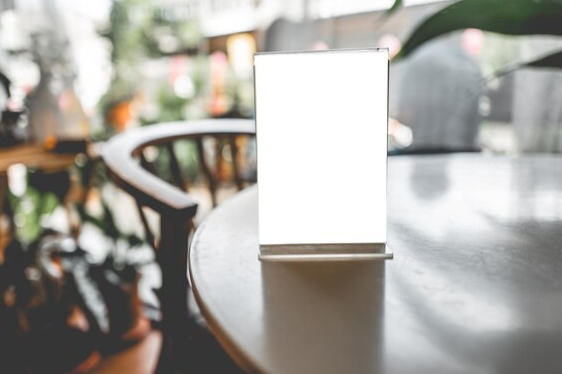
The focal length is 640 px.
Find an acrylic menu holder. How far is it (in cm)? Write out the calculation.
Location: (323, 153)
Opposite edges: (321, 52), (323, 257)
Apparent size = √((323 − 321)² + (257 − 52)²) = 205 px
Real size ≈ 15.7 cm
Depth = focal length × real size / apparent size = 640 × 15.7 / 205 = 49.0 cm
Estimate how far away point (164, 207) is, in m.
0.577
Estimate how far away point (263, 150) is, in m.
0.496
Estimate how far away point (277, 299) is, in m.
0.443
